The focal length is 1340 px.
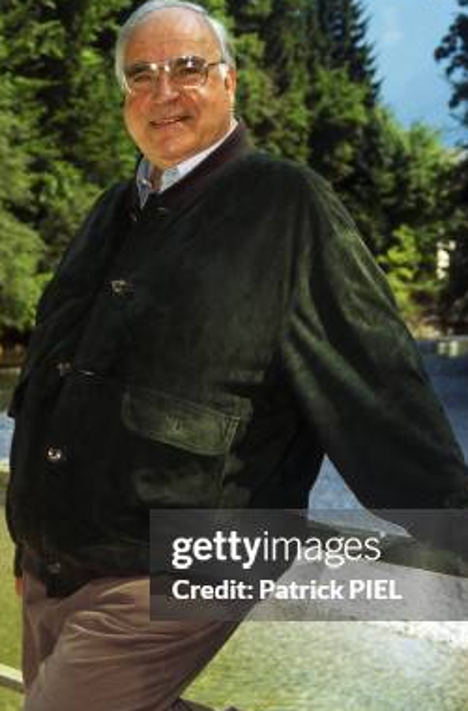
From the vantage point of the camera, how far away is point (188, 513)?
7.22 feet

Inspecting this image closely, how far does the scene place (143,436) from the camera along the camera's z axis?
7.26 feet

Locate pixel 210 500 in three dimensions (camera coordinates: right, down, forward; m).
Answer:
(-0.04, 0.24, 2.20)

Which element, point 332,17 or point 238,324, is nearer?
point 238,324

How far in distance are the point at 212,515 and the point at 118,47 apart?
2.99 feet

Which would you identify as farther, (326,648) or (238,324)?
(326,648)

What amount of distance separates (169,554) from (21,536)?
0.37 metres

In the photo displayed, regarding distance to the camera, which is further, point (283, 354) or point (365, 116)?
point (365, 116)

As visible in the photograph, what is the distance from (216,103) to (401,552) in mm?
888

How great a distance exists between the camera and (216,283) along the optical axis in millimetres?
2287

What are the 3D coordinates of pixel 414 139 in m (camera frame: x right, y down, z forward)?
(8.12, -9.72, 60.53)

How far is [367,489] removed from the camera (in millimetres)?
2197

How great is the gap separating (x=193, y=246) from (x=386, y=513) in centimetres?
57

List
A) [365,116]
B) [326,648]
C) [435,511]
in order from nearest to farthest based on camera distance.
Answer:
[435,511] → [326,648] → [365,116]

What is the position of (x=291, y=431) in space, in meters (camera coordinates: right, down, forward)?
(0.10, 0.13, 2.32)

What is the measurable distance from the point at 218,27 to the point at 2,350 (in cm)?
3192

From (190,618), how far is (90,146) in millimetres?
39217

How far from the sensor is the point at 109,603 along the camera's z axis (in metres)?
2.27

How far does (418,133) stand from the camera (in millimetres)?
61001

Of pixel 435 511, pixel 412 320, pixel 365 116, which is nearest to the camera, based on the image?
pixel 435 511

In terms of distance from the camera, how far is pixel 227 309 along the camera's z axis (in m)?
2.27

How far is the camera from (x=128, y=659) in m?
2.26

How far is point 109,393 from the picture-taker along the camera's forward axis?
7.49 ft
